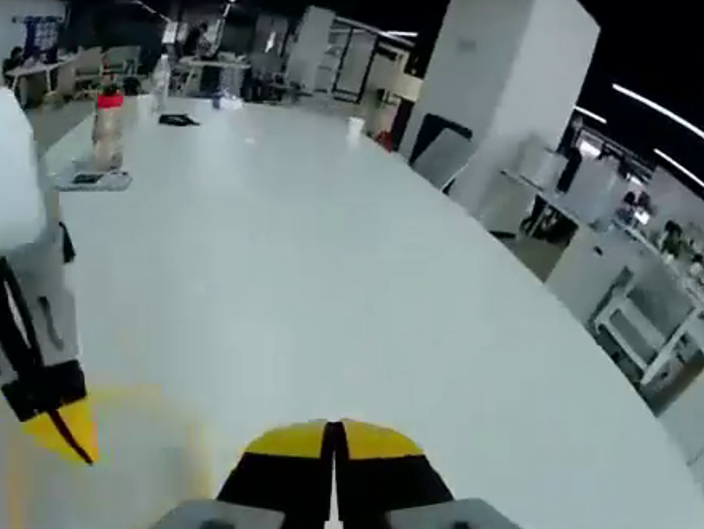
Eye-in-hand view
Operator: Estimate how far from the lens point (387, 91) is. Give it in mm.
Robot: Close to 6387 millimeters.
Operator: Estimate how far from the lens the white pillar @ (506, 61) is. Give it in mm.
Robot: Close to 2170 millimeters.
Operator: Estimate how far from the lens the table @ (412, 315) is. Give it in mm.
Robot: Close to 475 millimeters.
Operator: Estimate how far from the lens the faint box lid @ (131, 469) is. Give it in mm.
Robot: Close to 192 millimeters.
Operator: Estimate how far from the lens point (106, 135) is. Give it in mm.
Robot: Close to 509 millimeters.
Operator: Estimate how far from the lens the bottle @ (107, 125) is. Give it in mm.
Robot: Close to 501 millimeters.
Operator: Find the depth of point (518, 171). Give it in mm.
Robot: Somewhere near 2456 millimeters.
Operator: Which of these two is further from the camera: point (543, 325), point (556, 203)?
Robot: Point (556, 203).
